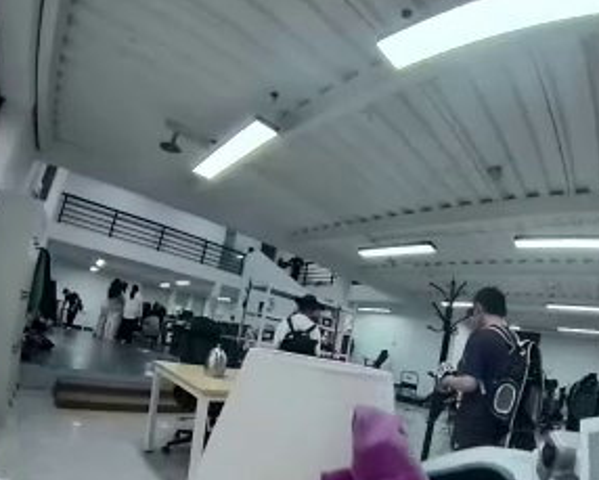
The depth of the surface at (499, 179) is 2.7 metres.
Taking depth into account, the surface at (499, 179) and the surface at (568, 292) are 3.1 metres apart.
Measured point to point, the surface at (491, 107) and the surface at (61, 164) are 4.5 metres apart.
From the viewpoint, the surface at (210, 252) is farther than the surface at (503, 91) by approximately 4.0 metres.
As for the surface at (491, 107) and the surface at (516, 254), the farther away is the surface at (516, 254).
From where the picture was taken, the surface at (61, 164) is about 3.6 metres away.
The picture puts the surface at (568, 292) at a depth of 4.0 metres.
